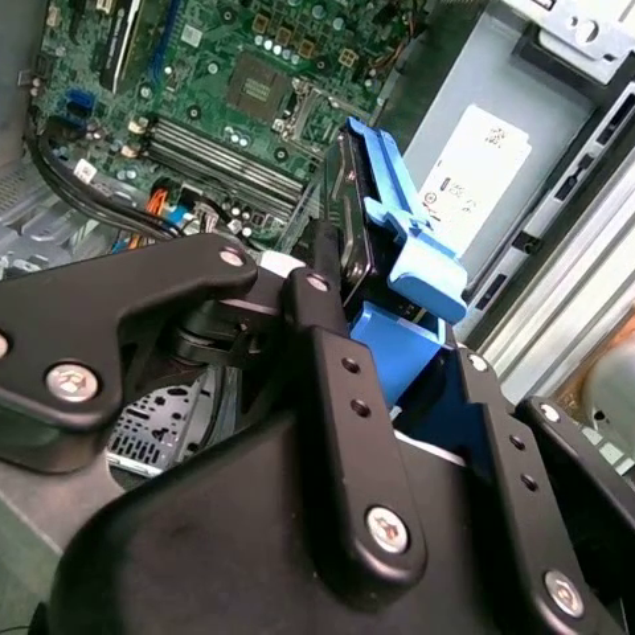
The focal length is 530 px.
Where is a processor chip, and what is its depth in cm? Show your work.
Pixel: (258, 86)
Opposite edges: (231, 76), (282, 97)
Apparent size = √((282 − 231)² + (97 − 76)²) = 55 px
Real size ≈ 4.1 cm
Distance from the camera = focal length × real size / apparent size = 530 × 4.1 / 55 = 39.5 cm
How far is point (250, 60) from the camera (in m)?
0.388
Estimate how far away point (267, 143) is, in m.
0.420
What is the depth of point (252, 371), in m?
0.110
